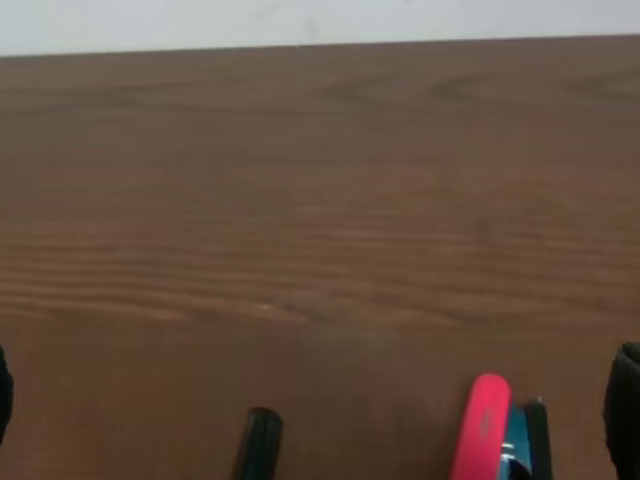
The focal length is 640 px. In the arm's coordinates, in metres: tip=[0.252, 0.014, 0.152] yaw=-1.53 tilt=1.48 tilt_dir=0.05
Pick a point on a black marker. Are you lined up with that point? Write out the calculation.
Black marker: at (262, 433)
Spot straight below the gripper: below the picture
Offset right in the picture ≈ -0.026 m
Offset up in the picture ≈ 0.095 m
Picture right, in the arm's axes = (cos(yaw), sin(yaw)) = (cos(-1.53), sin(-1.53)) = (0.041, -0.999)
Picture up, in the arm's axes = (-sin(yaw), cos(yaw)) = (0.999, 0.041)
Move = offset right · picture right + offset up · picture up = -0.026 · (0.041, -0.999) + 0.095 · (0.999, 0.041) = (0.094, 0.030) m
New position = tip + move = (0.252, 0.014) + (0.094, 0.030) = (0.346, 0.044) m
Length of the move = √(0.094² + 0.030²) = 0.099 m
Lined up (within 0.02 m)? 0.099 ≥ 0.02, so no
